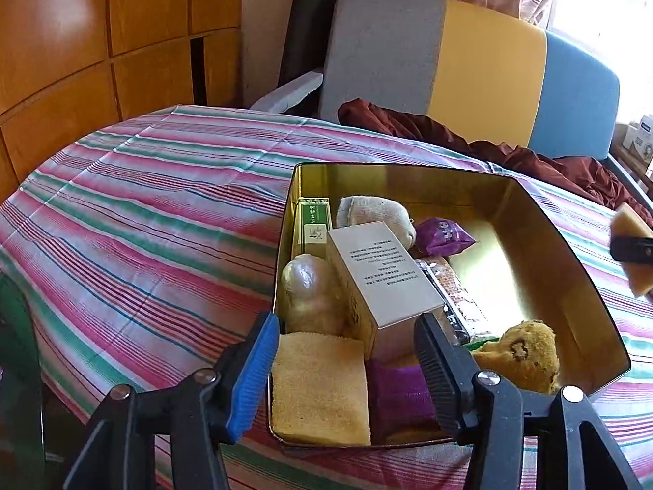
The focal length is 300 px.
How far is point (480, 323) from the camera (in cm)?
20.4
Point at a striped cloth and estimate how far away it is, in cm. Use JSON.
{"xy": [138, 243], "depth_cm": 27.3}
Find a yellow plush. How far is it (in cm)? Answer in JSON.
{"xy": [523, 357], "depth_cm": 13.8}
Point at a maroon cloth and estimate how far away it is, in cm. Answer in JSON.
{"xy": [580, 175], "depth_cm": 55.4}
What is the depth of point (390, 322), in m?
0.17
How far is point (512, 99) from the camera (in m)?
0.81
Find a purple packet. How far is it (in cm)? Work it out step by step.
Pixel: (438, 237)
Endpoints: (445, 218), (445, 256)
Size in pixels = 256 - 218 = 38 px
True size: about 3.6 cm
Depth = focal length * true size / size in pixels = 300 * 3.6 / 38 = 28.4 cm
